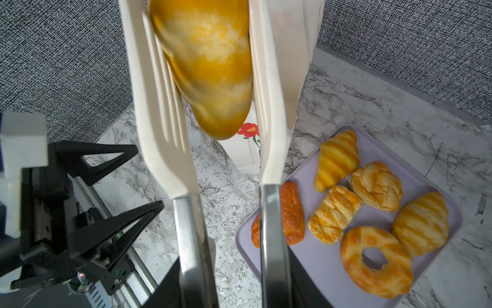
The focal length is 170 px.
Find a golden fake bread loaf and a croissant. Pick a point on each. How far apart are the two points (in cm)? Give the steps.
Golden fake bread loaf: at (339, 159), depth ≈ 35.3 cm
Croissant: at (330, 219), depth ≈ 32.3 cm
Difference across the image ≈ 10.9 cm
Depth difference = 35.3 - 32.3 = 3.0 cm
Straight-line distance = √(difference across the image² + depth difference²) = √(10.9² + 3.0²) = 11.3 cm
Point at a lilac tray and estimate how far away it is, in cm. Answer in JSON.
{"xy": [318, 257], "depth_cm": 34.6}
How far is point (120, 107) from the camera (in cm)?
60.3
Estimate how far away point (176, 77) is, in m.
0.09
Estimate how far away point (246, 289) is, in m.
0.35
